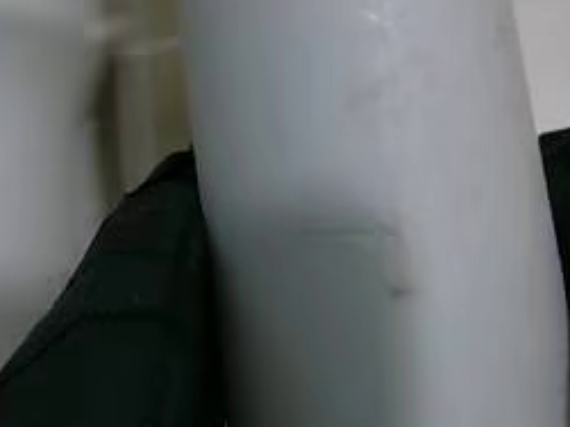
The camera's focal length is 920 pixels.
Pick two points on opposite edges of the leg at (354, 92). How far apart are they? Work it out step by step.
Real size: about 2.9 cm
Edge pixels: (192, 113), (523, 72)
Size in pixels = sqrt((523 - 192)^2 + (113 - 72)^2) = 334 px
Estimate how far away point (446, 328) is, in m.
0.07
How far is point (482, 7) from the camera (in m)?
0.08
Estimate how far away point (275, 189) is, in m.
0.07
